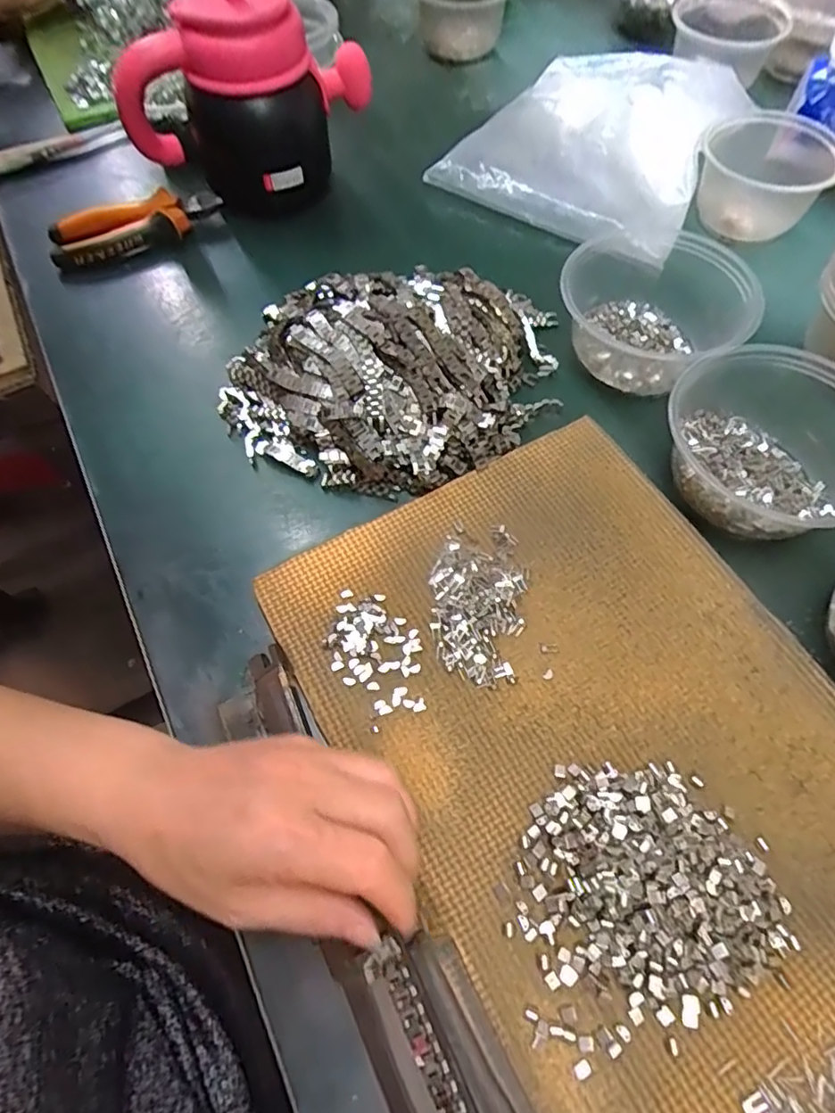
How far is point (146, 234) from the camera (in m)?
0.522
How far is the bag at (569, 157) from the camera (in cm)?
55.9
